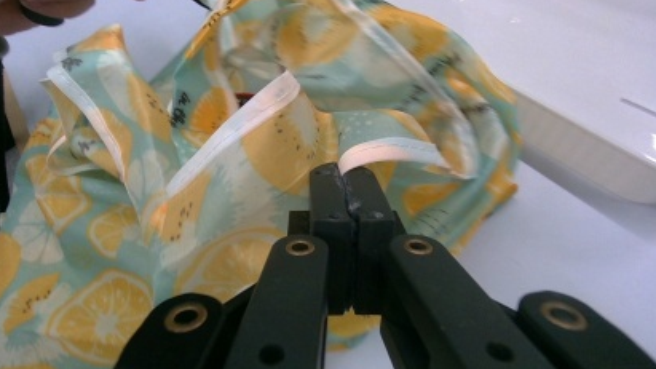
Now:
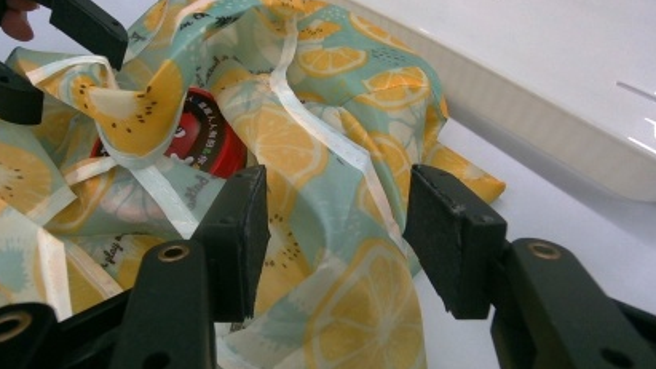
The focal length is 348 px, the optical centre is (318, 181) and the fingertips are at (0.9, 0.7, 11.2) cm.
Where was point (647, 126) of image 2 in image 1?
[647, 138]
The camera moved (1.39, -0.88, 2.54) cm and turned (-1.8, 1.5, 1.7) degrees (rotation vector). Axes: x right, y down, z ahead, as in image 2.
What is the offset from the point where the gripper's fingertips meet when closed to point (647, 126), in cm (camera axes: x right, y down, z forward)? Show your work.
Same point in image 1: (647, 138)
Lens distortion: small
Corrected for the turn = (647, 138) rotated by (1.8, -1.5, -1.7) degrees = (630, 119)
Shift in x = 630 − 647 = -17 px
Pixels from centre = 630 − 318 = 312 px
Depth = (focal length × move right − pixels from centre × move ahead) ÷ shift = (348 × 1.39 − 312 × 2.54) ÷ (-17) = (483.72 − 792.48) ÷ (-17) = -308.76 ÷ (-17) = 18.2 cm
Right of the camera = (x − centre x) × depth ÷ focal length = (647 − 318) × 18.2 ÷ 348 = 17.2 cm
Down from the camera = (y − centre y) × depth ÷ focal length = (126 − 181) × 18.2 ÷ 348 = -2.9 cm
From the fingertips = (right, down, depth) − fingertips = (17.2, -2.9, 18.2) − (0.9, 0.7, 11.2) = (16.3, -3.6, 7.0) cm
Is that point where the fingertips would close? no
